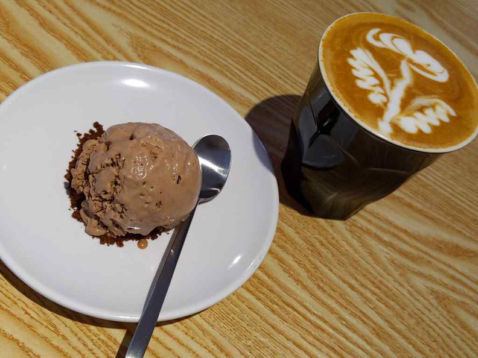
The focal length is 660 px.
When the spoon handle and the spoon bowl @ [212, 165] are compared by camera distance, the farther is the spoon bowl.
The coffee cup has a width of 86 millimetres.
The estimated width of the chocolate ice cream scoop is 67 millimetres.
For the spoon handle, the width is 8 millimetres.
